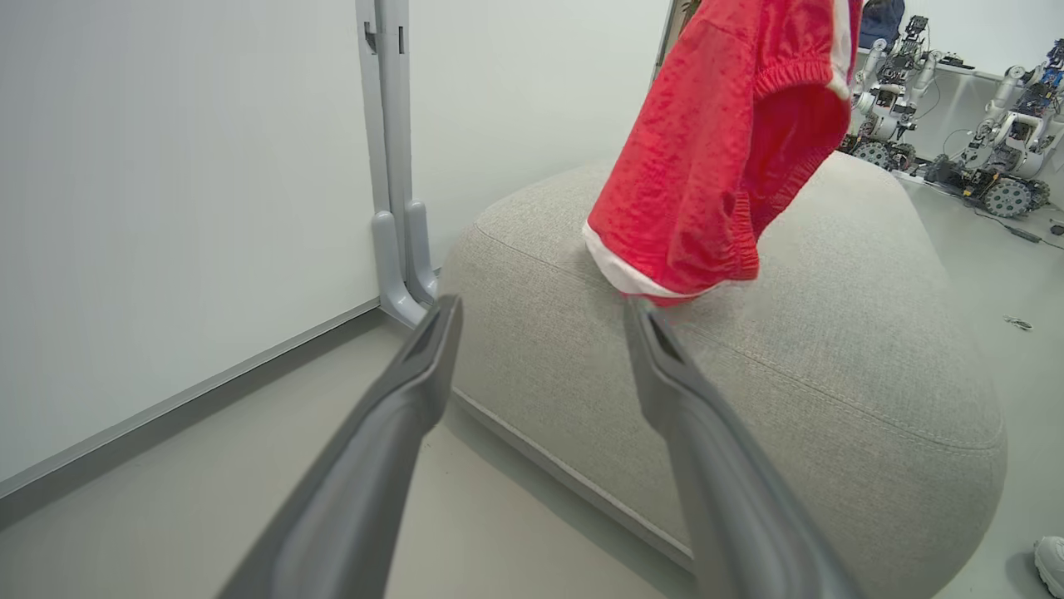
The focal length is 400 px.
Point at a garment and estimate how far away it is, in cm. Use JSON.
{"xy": [714, 159], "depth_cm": 26.5}
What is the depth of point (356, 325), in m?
0.77
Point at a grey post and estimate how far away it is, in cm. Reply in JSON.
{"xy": [391, 165], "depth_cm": 65.7}
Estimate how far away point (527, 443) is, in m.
0.48
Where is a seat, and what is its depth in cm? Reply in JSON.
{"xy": [831, 349], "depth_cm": 32.5}
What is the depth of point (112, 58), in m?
0.34
